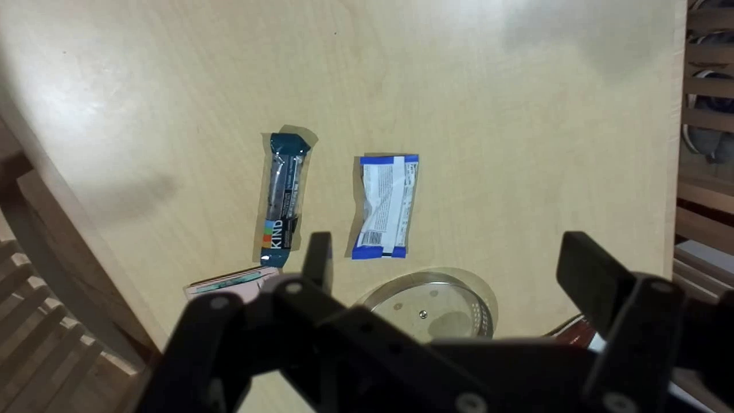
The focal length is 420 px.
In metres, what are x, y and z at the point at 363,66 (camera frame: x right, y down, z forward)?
(-0.007, -0.153, 0.454)

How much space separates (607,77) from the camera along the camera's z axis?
0.512m

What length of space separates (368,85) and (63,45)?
0.294 m

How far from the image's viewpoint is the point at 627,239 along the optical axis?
61.8cm

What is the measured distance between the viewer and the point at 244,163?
0.472 meters

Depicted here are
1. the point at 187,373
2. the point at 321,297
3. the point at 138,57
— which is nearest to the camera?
the point at 187,373

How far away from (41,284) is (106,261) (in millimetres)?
333

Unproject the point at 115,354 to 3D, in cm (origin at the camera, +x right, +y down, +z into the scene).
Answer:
(-47.4, 27.5, 78.6)

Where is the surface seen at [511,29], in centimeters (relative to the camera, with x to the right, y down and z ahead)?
(15.7, -19.8, 46.7)

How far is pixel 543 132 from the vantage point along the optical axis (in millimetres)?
525

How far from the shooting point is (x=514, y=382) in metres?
0.085

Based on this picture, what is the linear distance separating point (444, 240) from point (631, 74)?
12.08 inches

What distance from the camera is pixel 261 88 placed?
0.444 m

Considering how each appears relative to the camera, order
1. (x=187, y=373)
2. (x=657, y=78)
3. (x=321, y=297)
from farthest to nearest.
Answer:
(x=657, y=78) > (x=321, y=297) > (x=187, y=373)

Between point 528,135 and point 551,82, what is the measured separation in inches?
2.59

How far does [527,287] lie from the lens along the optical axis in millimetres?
621

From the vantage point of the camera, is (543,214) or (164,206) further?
(543,214)

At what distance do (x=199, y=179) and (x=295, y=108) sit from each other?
0.439ft

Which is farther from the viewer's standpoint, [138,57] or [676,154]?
[676,154]

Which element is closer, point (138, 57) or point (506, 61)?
point (138, 57)

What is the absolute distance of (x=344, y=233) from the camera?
0.531 metres

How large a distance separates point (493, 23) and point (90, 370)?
0.882 m

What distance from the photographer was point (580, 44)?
489mm
